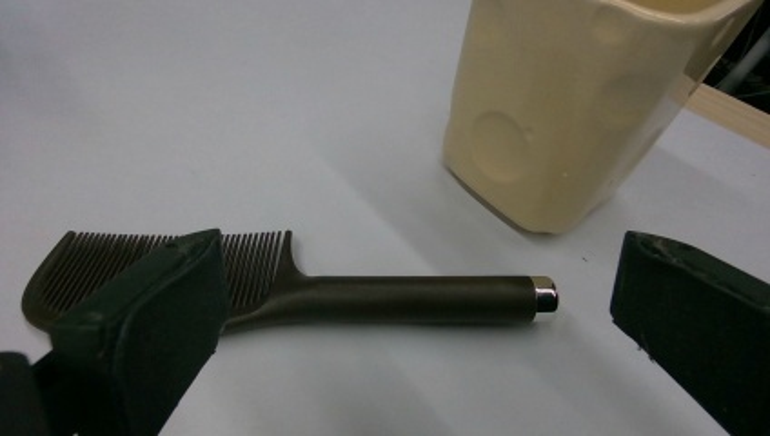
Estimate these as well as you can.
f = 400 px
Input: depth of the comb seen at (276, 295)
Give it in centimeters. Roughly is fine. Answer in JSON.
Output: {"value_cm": 16}
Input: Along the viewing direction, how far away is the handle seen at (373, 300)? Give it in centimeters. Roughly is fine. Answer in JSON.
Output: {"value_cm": 15}
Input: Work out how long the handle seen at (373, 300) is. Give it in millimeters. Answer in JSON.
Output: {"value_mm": 113}
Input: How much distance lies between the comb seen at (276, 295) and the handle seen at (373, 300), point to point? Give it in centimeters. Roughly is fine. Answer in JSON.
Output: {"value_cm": 4}
